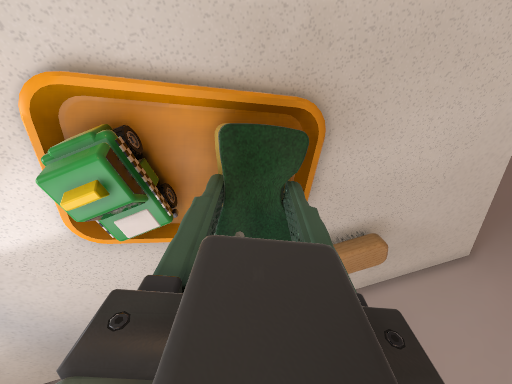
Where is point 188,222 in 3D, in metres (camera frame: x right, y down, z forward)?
(-0.032, 0.015, 0.105)

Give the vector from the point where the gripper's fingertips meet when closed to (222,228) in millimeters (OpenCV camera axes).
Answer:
(-24, 30, -8)

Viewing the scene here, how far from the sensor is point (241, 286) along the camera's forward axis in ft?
0.12

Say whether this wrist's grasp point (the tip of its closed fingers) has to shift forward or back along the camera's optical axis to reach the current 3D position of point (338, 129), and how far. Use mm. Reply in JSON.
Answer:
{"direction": "forward", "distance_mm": 25}

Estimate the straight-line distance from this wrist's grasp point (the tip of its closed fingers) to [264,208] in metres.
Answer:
0.02

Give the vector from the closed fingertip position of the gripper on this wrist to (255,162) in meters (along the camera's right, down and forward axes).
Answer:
(0.000, -0.017, -0.018)

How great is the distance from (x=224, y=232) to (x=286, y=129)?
0.281 ft

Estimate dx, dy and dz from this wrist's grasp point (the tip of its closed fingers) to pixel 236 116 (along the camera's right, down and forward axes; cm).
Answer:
(-1.5, -5.5, 0.2)

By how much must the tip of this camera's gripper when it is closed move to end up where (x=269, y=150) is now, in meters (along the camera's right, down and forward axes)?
(0.010, -0.025, -0.018)

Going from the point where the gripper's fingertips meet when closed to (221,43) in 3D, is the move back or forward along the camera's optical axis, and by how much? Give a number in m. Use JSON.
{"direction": "back", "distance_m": 0.021}

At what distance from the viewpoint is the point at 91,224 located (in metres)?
0.19

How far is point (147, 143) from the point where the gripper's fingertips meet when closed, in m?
0.09

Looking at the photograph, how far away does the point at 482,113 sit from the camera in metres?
0.21

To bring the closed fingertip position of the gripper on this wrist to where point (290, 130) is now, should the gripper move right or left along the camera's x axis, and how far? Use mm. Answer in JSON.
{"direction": "right", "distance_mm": 24}

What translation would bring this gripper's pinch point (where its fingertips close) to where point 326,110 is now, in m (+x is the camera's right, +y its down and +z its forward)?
(0.059, -0.064, 0.014)

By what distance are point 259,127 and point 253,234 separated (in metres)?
0.08

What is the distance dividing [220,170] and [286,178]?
5.1 cm

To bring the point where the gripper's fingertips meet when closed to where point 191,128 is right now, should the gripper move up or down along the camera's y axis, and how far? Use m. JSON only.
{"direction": "up", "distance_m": 0.046}

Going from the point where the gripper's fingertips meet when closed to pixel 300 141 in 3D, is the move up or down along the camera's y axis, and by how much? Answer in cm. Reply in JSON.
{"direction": "up", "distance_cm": 3.1}

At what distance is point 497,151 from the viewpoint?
23.6 cm
